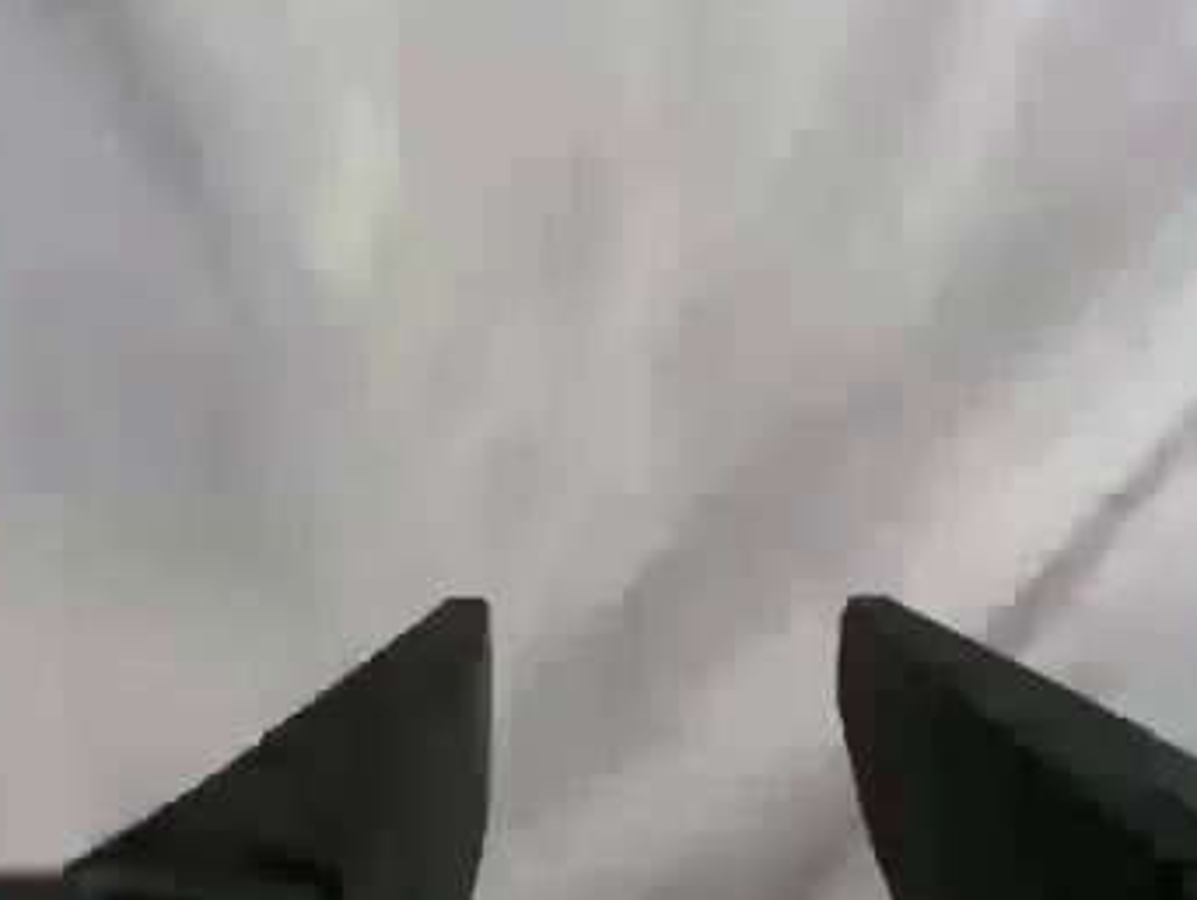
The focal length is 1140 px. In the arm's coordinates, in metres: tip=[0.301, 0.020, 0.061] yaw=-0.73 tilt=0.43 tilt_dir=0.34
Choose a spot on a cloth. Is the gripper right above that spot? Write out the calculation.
Cloth: pixel (190, 239)
Where the gripper would land: (546, 593)
Gap right in the image ~ -0.053 m
Gap up in the image ~ 0.052 m
Image right, in the arm's axes = (cos(yaw), sin(yaw)) = (cos(-0.73), sin(-0.73)) = (0.745, -0.667)
Image up, in the arm's axes = (-sin(yaw), cos(yaw)) = (0.667, 0.745)
Move = gap right * image right + gap up * image up = -0.053 * (0.745, -0.667) + 0.052 * (0.667, 0.745) = (-0.005, 0.074) m
Goal = tip + move = (0.301, 0.020) + (-0.005, 0.074) = (0.296, 0.094) m
Distance to move = sqrt((-0.005)**2 + 0.074**2) = 0.074 m
Lined up (within 0.02 m)? 0.074 >= 0.02, so no
